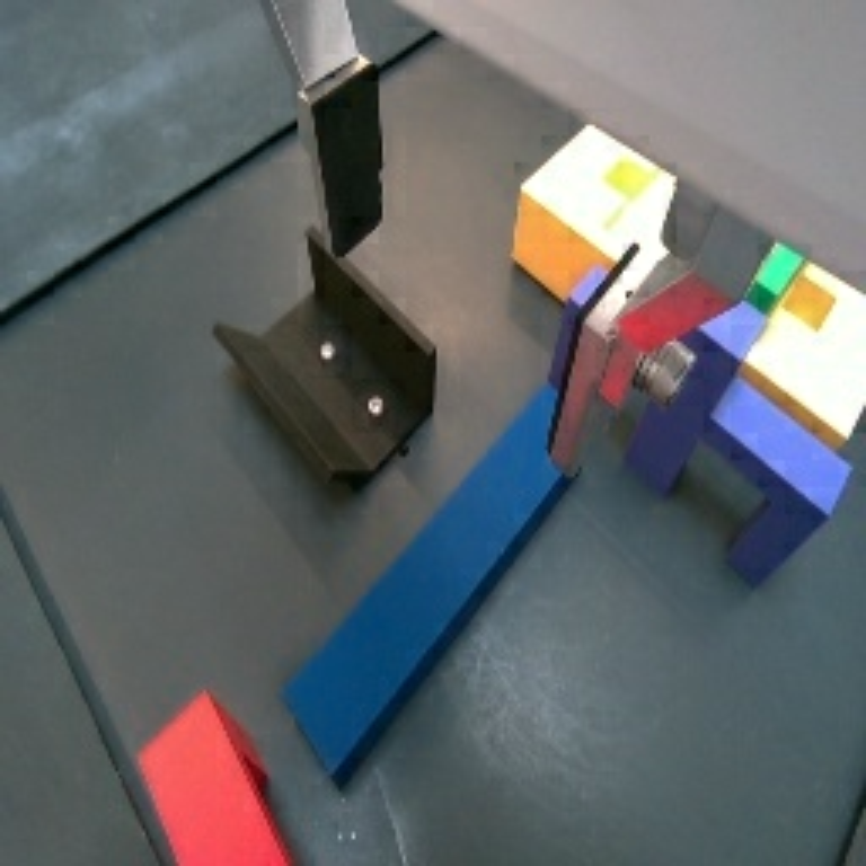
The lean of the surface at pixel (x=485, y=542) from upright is 89 degrees.
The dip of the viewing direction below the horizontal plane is 56 degrees.
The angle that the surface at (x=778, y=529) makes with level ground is 89 degrees.
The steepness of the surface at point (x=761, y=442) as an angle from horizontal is 2 degrees.
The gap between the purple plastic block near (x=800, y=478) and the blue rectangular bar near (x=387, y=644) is 7 centimetres.
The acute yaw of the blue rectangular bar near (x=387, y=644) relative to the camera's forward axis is 43 degrees.
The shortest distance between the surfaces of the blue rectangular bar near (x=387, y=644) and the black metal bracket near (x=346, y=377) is 5 centimetres.
